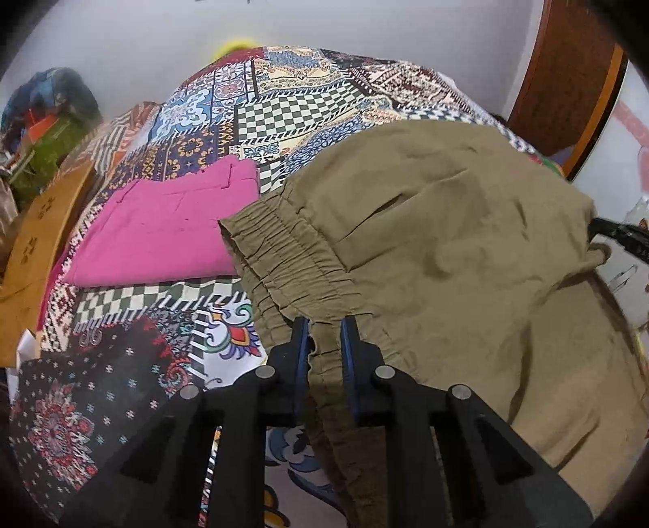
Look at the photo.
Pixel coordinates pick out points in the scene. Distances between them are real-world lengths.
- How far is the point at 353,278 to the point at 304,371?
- 6.9 cm
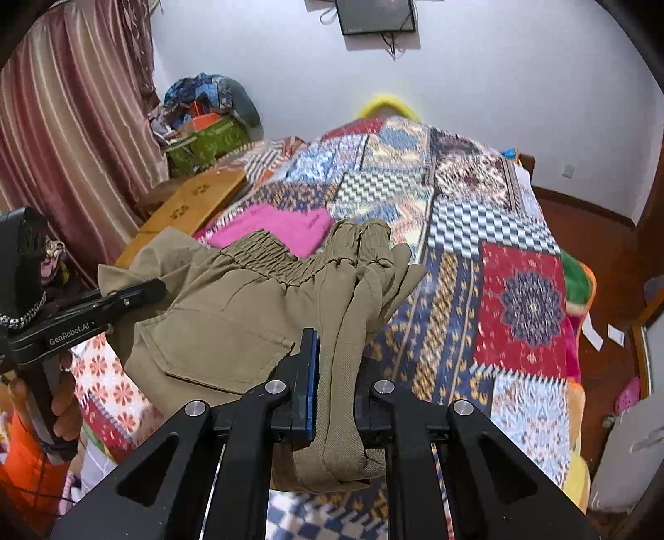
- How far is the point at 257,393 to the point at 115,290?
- 16.2 cm
